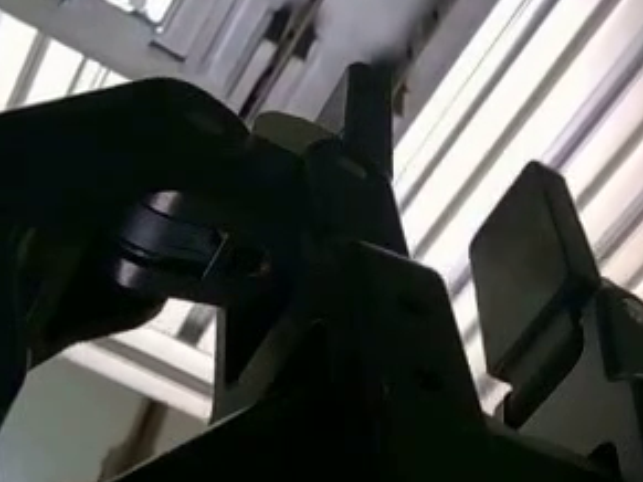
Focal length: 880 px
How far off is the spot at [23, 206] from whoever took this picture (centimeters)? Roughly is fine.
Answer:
About 9 cm from the camera.
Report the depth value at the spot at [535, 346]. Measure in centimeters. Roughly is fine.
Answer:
It's roughly 12 cm from the lens.
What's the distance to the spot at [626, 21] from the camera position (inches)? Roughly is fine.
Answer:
Roughly 11 in.
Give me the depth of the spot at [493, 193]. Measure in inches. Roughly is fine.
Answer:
It's 13 in away.
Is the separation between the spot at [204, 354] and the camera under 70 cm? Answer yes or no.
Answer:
yes
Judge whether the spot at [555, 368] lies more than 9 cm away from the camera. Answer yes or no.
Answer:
yes
